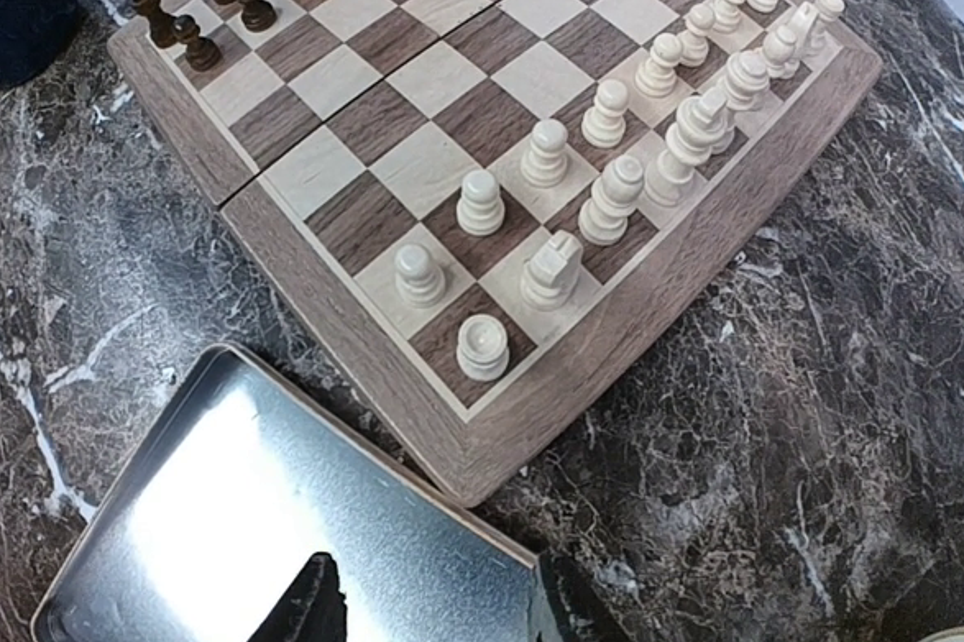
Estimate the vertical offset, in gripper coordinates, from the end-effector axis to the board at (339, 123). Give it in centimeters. Up: 5.6 cm
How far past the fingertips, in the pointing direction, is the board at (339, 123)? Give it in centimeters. 15.7 cm
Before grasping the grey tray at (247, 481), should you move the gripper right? No
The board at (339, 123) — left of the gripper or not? Yes
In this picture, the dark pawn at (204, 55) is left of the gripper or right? Left
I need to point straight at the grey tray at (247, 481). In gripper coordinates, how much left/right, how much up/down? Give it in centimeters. Left: 7.2 cm / down: 6.3 cm
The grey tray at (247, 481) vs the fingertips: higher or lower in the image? Higher
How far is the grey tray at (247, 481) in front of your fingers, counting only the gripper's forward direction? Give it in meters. 0.086 m
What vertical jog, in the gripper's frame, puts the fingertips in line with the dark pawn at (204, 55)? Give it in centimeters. Up: 8.8 cm
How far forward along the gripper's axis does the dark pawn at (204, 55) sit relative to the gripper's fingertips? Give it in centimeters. 18.4 cm
